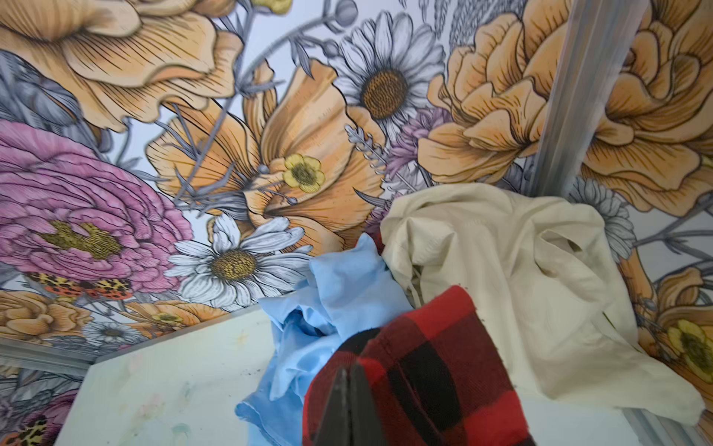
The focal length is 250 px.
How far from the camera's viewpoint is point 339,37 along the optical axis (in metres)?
0.25

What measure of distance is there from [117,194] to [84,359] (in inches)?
27.24

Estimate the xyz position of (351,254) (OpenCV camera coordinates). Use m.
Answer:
(0.001, 0.029, 0.371)

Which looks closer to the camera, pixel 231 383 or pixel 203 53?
pixel 203 53

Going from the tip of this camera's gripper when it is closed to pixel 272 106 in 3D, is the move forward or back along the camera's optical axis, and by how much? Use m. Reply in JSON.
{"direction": "forward", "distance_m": 0.194}

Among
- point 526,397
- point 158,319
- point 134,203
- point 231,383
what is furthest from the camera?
point 158,319

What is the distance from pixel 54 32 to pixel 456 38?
0.38 m

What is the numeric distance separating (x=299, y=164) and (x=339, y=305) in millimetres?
190

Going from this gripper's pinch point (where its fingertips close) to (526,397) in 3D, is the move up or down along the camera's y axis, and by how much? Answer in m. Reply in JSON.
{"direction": "down", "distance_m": 0.154}

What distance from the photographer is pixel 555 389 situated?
0.992 ft

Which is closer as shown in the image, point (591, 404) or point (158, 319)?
point (591, 404)

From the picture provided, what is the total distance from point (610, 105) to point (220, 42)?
0.42m

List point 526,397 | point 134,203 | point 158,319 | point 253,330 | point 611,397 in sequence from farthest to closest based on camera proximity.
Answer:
point 158,319, point 253,330, point 134,203, point 526,397, point 611,397

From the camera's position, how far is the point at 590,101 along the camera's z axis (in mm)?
286

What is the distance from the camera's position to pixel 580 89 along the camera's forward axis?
284 mm

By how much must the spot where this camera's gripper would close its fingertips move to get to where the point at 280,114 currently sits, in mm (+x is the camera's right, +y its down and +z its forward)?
(-82, -183, 202)

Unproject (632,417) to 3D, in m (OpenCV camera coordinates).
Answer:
(0.331, 0.200, 0.291)

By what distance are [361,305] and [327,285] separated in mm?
60

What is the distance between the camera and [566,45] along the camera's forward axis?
275mm

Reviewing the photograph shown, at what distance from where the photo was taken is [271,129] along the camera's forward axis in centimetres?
30.8

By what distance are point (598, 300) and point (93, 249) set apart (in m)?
0.75

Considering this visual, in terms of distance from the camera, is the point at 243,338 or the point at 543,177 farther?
the point at 243,338

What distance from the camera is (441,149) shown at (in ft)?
1.18

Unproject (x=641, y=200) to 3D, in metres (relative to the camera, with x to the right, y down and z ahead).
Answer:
(0.323, -0.035, 0.277)

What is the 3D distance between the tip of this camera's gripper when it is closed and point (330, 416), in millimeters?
28

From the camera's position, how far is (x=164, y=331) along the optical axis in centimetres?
67.1

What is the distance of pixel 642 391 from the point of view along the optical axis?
0.911 ft
